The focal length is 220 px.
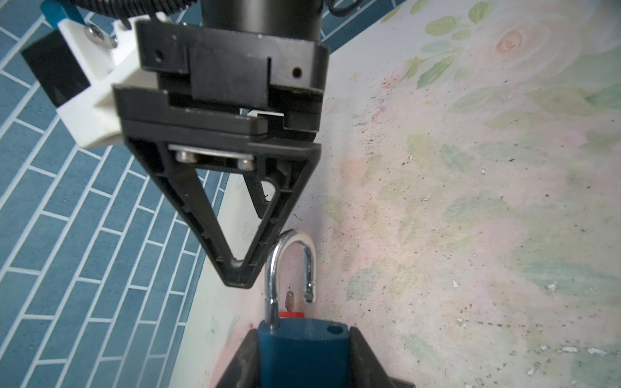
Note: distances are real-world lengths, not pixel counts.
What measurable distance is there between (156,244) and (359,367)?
22.05 inches

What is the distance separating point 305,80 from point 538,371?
9.68 inches

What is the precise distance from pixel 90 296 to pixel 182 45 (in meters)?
0.538

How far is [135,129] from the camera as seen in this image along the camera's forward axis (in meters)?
0.068

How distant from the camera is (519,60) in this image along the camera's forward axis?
0.243 meters

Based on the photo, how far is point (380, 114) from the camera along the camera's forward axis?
0.344 metres

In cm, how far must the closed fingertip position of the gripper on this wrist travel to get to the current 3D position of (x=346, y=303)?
19.5

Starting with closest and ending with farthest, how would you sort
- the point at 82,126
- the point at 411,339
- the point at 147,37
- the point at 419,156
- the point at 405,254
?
the point at 147,37 < the point at 82,126 < the point at 411,339 < the point at 405,254 < the point at 419,156

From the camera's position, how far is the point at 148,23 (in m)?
0.067

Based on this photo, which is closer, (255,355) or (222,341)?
(255,355)

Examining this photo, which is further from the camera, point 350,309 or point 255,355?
point 350,309

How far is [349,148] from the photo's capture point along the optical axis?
36.3 cm

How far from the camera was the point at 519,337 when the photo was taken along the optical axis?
171 millimetres

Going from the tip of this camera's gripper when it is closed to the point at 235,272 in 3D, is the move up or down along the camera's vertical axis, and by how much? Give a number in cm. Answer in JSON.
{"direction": "up", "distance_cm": 2.3}

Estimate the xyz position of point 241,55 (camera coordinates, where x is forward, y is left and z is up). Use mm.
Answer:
(68, 19, 46)

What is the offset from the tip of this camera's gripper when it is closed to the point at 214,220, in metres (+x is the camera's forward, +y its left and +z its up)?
(0.005, 0.039, 0.047)

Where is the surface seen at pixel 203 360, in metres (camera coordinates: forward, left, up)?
(0.416, 0.188, -0.265)

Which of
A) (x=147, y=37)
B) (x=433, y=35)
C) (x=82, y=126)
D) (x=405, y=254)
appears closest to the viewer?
(x=147, y=37)

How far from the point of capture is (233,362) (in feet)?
0.243

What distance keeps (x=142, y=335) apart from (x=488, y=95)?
70.2cm

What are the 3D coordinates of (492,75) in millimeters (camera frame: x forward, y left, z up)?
(256, -223, 150)

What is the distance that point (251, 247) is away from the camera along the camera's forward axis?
0.098m

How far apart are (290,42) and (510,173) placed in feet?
0.830

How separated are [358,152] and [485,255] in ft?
0.679

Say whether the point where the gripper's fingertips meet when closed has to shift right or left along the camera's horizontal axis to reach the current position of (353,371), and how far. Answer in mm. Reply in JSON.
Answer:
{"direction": "right", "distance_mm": 20}

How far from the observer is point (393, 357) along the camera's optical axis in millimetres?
221

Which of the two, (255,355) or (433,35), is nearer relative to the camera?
(255,355)
